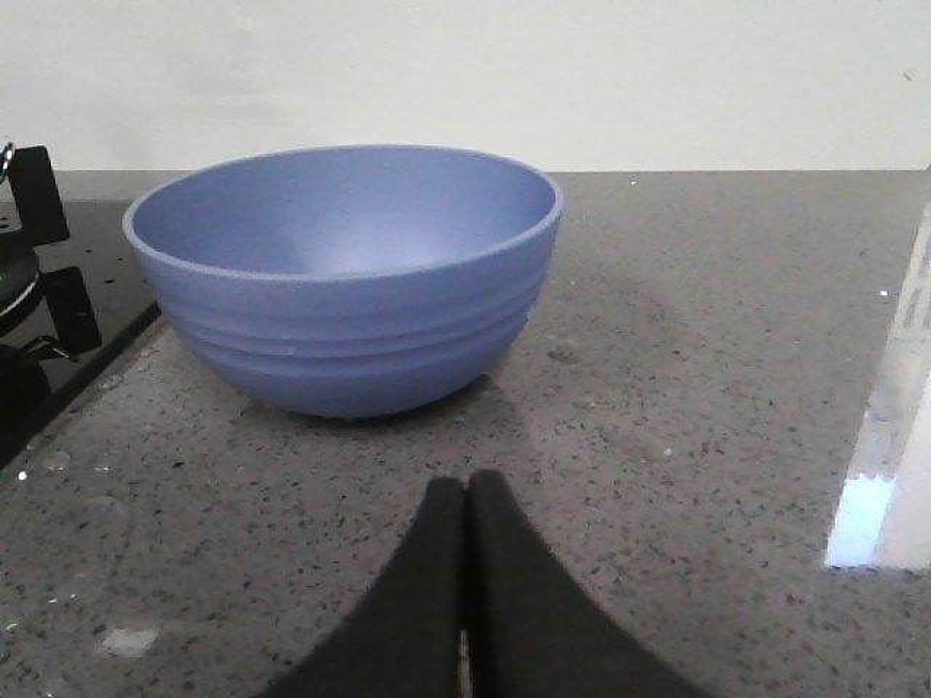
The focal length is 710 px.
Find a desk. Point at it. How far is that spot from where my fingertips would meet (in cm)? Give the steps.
Where the fingertips would meet: at (475, 527), depth ≈ 11.7 cm
Desk: at (698, 422), depth ≈ 25.5 cm
Forward = object depth - fingertip depth = 25.5 - 11.7 = 13.8 cm
Right of the fingertips ≈ 8.1 cm
Down from the fingertips ≈ 0.0 cm
Straight-line distance = sqrt(forward^2 + right^2 + down^2) = sqrt(13.8^2 + 8.1^2 + 0.0^2) = 16.0 cm
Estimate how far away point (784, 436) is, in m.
0.247
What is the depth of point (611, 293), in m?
0.354
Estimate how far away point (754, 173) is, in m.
0.535
